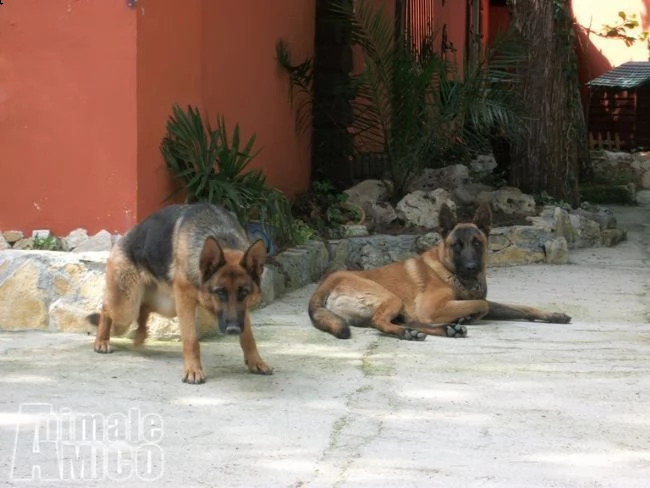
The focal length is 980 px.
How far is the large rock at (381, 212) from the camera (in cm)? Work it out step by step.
Opposite edges: (366, 214), (397, 214)
Real span: about 37.8 cm
Span in pixels = 397 - 366 = 31 px
Depth = focal length * real span / span in pixels = 980 * 37.8 / 31 = 1195.0 cm
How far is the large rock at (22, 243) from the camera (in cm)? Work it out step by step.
Opposite edges: (13, 244), (33, 243)
Real span: about 16.4 cm
Span in pixels = sqrt((33 - 13)^2 + (244 - 243)^2) = 20 px
Depth = focal length * real span / span in pixels = 980 * 16.4 / 20 = 803.6 cm
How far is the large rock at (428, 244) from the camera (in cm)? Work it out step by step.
Opposite edges: (415, 249), (441, 236)
Real span: about 32.3 cm
Span in pixels = sqrt((441 - 415)^2 + (249 - 236)^2) = 29 px
Depth = focal length * real span / span in pixels = 980 * 32.3 / 29 = 1091.5 cm
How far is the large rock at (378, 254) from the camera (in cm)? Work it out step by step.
Opposite edges: (359, 260), (393, 260)
Real span: about 38.0 cm
Span in pixels = 393 - 359 = 34 px
Depth = focal length * real span / span in pixels = 980 * 38.0 / 34 = 1095.3 cm
